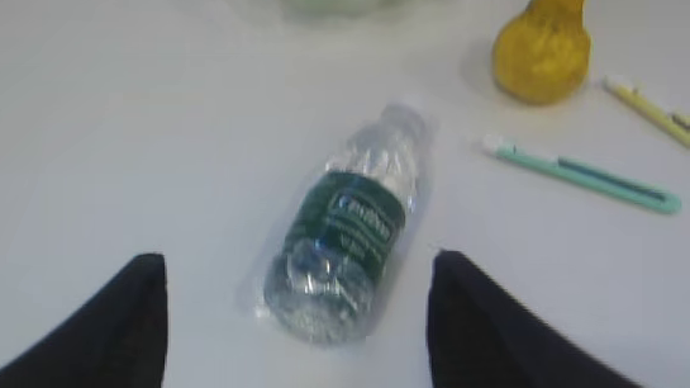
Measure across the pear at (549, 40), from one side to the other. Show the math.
Actual size ≈ 6.4 cm
Edges: (521, 14), (586, 73)
Size in the image = √((586 − 521)² + (73 − 14)²) = 88 px
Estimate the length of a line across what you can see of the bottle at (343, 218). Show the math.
Actual size ≈ 5.9 cm
Edges: (303, 202), (396, 239)
Size in the image = √((396 − 303)² + (239 − 202)²) = 100 px
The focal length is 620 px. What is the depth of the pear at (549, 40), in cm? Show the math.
Depth = focal length × actual size ÷ size in the image = 620 × 6.4 ÷ 88 = 45.1 cm
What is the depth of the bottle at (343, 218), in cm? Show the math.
Depth = focal length × actual size ÷ size in the image = 620 × 5.9 ÷ 100 = 36.6 cm
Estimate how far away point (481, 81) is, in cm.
50.5
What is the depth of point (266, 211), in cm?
43.3
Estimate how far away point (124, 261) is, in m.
0.414
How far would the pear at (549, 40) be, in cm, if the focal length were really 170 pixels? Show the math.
Depth = focal length × actual size ÷ size in the image = 170 × 6.4 ÷ 88 = 12.4 cm
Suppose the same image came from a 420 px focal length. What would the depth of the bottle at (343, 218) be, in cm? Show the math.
Depth = focal length × actual size ÷ size in the image = 420 × 5.9 ÷ 100 = 24.8 cm
